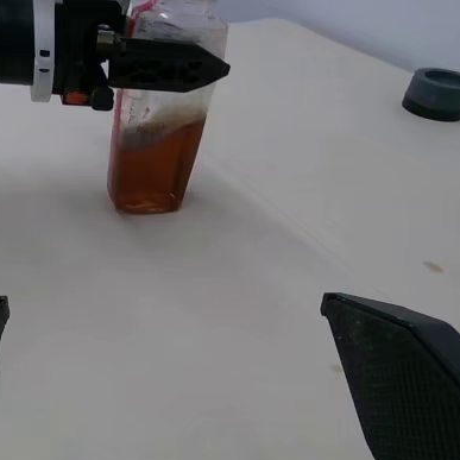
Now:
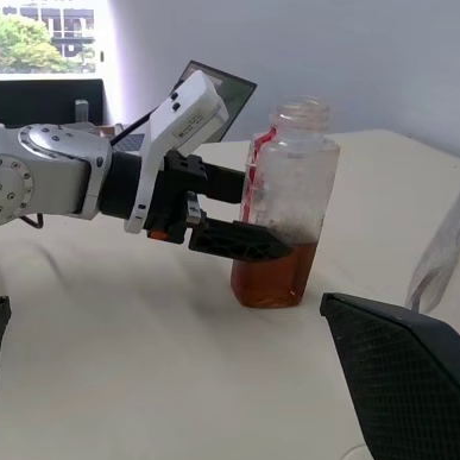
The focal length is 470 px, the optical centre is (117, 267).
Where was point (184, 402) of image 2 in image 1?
[67, 317]
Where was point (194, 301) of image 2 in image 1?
[80, 208]
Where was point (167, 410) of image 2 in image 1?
[48, 328]
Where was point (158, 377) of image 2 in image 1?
[39, 293]
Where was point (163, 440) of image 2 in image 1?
[43, 360]
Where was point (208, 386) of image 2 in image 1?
[93, 298]
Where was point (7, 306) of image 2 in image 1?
on the gripper
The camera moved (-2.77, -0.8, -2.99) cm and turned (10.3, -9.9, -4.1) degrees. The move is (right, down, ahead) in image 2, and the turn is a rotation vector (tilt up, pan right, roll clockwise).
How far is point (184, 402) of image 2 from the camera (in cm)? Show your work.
In image 1: (67, 317)
Lens distortion: small
Corrected for the turn = (67, 317) rotated by (-10.3, 9.9, 4.1) degrees = (142, 404)
Disparity in x = 142 - 184 = -42 px
Pixels from centre = 142 - 117 = 25 px
Depth = (focal length × move right - pixels from centre × move ahead) / disparity = (470 × (-2.77) - 25 × (-2.99)) / (-42) = (-1301.9 - (-74.75)) / (-42) = -1227.15 / (-42) = 29.2 cm
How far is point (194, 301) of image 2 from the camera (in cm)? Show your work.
In image 1: (80, 208)
Lens distortion: small
Corrected for the turn = (80, 208) rotated by (-10.3, 9.9, 4.1) degrees = (163, 293)
Disparity in x = 163 - 194 = -31 px
Pixels from centre = 163 - 117 = 46 px
Depth = (focal length × move right - pixels from centre × move ahead) / disparity = (470 × (-2.77) - 46 × (-2.99)) / (-31) = (-1301.9 - (-137.54)) / (-31) = -1164.36 / (-31) = 37.6 cm
